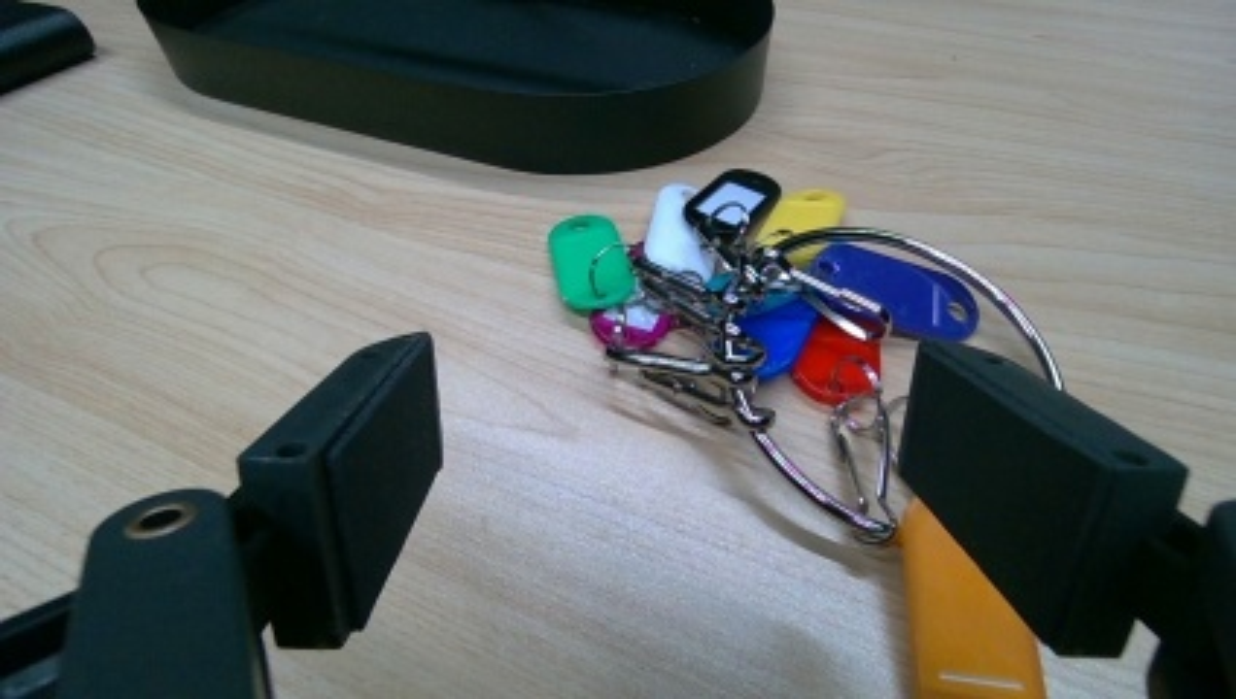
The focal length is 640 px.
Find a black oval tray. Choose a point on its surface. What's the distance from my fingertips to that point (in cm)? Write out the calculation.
Where the fingertips would meet: at (667, 386), depth ≈ 11.2 cm
Black oval tray: at (543, 50), depth ≈ 29.7 cm
Forward = object depth − fingertip depth = 29.7 − 11.2 = 18.5 cm
Right of the fingertips ≈ -4.3 cm
Down from the fingertips ≈ -14.7 cm
Distance = √(forward² + right² + down²) = √(18.5² + (-4.3)² + (-14.7)²) = 24.0 cm
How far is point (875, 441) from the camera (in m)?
0.147
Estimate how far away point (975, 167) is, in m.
0.227
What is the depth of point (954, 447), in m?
0.083
